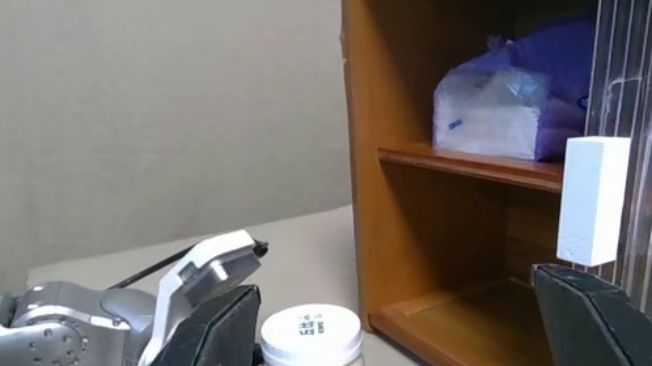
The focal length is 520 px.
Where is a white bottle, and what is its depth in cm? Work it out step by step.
Location: (309, 340)
Edge pixels: (262, 350), (360, 350)
Apparent size = 360 - 262 = 98 px
Real size ≈ 5.1 cm
Depth = focal length * real size / apparent size = 520 * 5.1 / 98 = 27.1 cm
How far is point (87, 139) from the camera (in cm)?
80.1
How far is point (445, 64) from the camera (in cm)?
41.5
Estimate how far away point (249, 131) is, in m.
0.902
